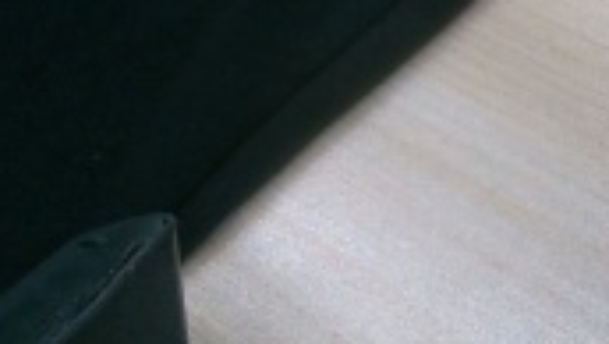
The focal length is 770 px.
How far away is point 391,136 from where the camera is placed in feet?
0.407

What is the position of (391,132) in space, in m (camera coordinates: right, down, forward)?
(0.014, -0.006, 0.125)

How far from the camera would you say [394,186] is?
0.120 m

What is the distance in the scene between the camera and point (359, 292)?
4.41 inches

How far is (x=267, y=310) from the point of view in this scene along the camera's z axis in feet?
0.370

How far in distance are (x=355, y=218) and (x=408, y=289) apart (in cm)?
1.4

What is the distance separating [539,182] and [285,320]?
4.4cm

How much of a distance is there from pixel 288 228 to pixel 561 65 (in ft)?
0.177

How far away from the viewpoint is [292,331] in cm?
11.1

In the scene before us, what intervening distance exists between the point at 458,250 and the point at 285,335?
28 mm

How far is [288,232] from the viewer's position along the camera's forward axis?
118mm

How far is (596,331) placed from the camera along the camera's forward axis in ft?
0.341

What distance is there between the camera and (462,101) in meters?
0.126

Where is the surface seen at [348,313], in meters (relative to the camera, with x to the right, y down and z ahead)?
(0.007, 0.020, 0.111)

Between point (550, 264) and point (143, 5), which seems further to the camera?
point (143, 5)

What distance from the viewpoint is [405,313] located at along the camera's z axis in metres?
0.109

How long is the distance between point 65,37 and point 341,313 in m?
0.070

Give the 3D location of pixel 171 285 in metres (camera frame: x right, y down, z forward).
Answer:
(-0.015, 0.013, 0.090)
